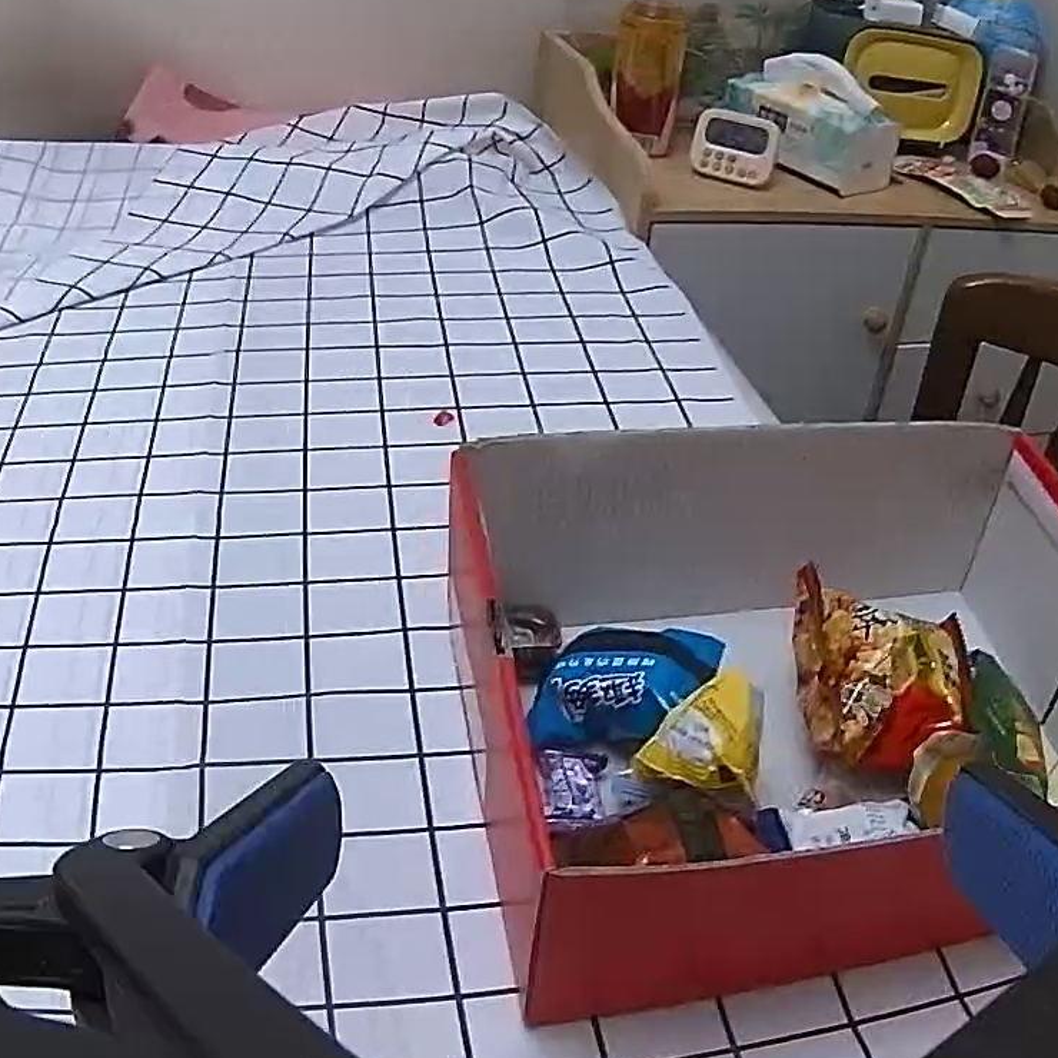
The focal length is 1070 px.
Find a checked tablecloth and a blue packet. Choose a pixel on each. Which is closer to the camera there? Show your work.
Checked tablecloth: pixel (85, 571), depth ≈ 49.1 cm
Blue packet: pixel (606, 699), depth ≈ 42.6 cm
Compare the depths: 42.6 < 49.1
Closer to the camera: blue packet
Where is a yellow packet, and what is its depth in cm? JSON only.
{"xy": [707, 735], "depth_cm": 37.6}
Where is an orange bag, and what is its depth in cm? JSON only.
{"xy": [864, 692], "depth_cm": 42.5}
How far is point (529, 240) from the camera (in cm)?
84.2
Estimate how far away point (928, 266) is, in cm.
101.2
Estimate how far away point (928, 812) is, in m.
0.411
